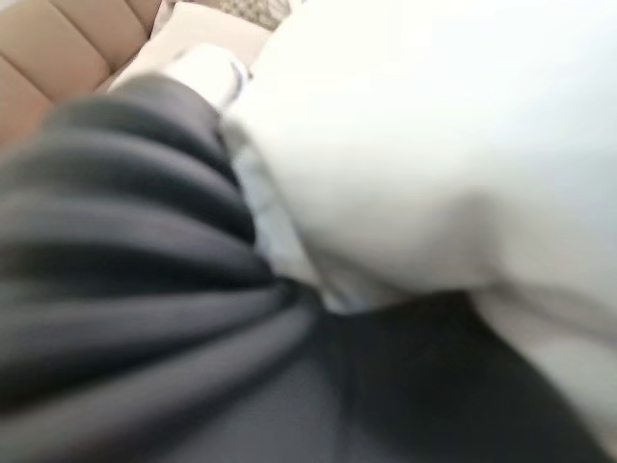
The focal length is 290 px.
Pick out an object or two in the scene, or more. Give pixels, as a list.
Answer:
- dark cover (117,290)

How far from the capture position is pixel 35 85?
48.6 cm

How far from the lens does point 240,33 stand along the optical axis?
581 millimetres
